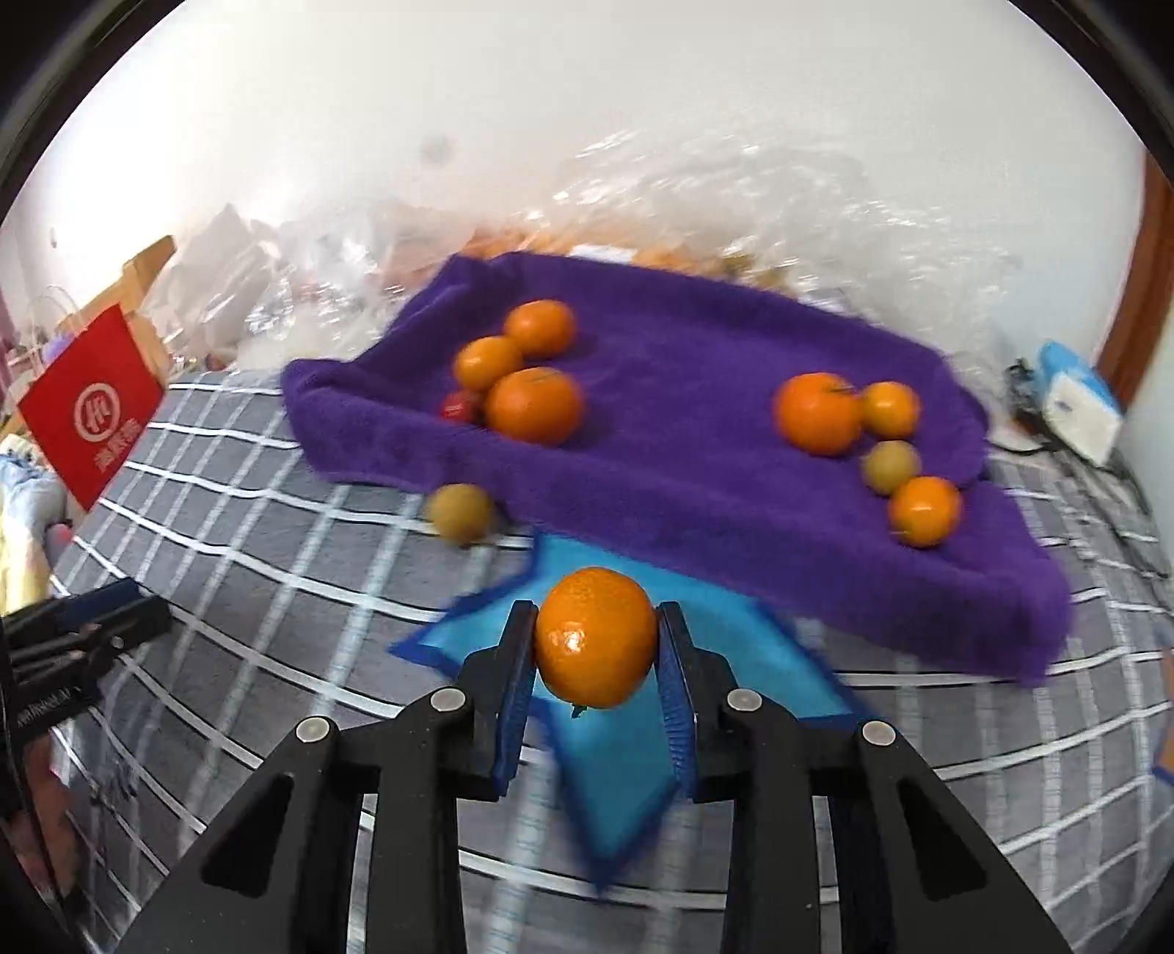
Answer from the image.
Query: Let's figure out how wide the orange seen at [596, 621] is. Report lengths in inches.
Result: Roughly 1.1 inches.
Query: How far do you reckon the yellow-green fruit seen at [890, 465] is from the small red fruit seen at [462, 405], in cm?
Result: 20.0 centimetres or so.
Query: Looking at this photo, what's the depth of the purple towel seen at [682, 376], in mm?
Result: Close to 248 millimetres.
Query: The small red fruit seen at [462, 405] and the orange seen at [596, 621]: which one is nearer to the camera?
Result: Closer: the orange
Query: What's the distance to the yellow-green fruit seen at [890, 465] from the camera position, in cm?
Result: Approximately 17.6 centimetres.
